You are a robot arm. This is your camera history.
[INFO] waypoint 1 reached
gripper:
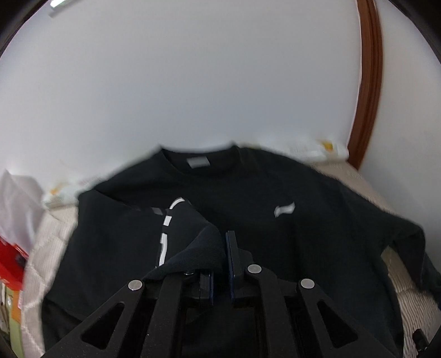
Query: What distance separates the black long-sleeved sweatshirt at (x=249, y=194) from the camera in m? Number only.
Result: 0.321
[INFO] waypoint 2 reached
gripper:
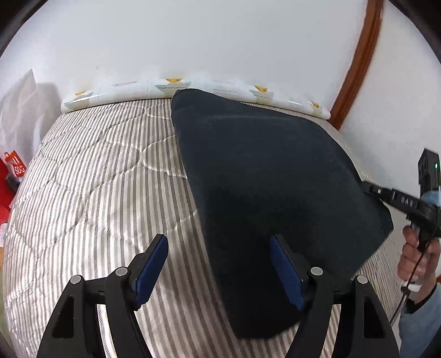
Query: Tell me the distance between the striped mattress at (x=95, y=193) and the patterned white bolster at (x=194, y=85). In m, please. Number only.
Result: 0.337
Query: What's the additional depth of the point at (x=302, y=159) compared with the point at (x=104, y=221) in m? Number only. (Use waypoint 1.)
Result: 0.176
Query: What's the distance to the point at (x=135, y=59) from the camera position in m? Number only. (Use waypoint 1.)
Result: 0.227
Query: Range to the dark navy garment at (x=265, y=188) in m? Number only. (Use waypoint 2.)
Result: 0.160
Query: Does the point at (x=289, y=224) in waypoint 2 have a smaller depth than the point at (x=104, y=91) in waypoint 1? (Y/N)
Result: Y.
